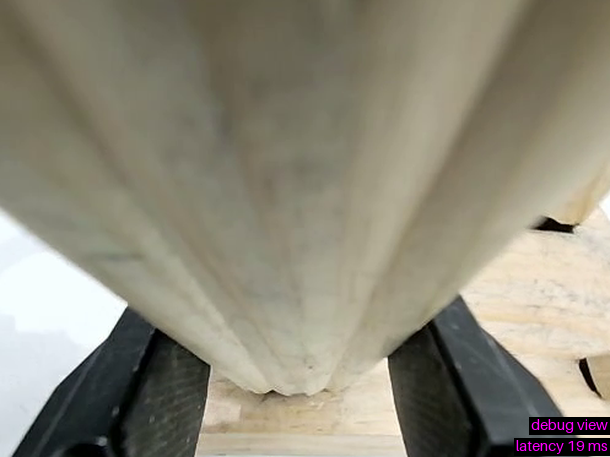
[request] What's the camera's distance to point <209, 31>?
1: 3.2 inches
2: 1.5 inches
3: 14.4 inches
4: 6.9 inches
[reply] 2
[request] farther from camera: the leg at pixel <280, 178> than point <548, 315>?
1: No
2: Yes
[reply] 1
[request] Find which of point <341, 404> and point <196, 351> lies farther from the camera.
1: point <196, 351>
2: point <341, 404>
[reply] 2
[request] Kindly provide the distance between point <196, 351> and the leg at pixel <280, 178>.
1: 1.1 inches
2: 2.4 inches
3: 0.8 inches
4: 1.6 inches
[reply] 4
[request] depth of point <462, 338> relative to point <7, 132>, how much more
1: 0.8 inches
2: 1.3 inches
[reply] 1
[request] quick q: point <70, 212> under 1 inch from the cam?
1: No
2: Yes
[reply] 1
